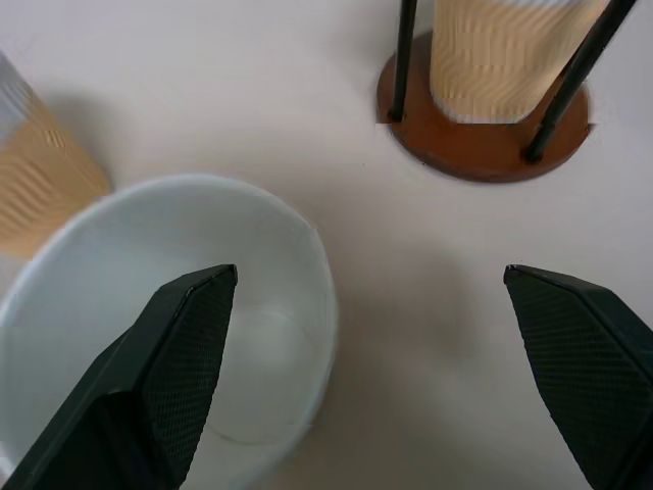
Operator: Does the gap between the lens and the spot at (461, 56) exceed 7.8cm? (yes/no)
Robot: yes
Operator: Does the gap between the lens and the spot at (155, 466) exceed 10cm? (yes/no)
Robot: no
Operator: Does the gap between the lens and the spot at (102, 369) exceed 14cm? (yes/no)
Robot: no
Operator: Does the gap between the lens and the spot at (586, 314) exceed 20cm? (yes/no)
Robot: no
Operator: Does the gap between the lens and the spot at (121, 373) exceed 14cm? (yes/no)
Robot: no
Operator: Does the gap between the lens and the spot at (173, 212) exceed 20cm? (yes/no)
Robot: no
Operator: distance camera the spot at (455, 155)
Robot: 19.1cm
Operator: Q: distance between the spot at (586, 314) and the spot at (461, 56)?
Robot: 13.8cm
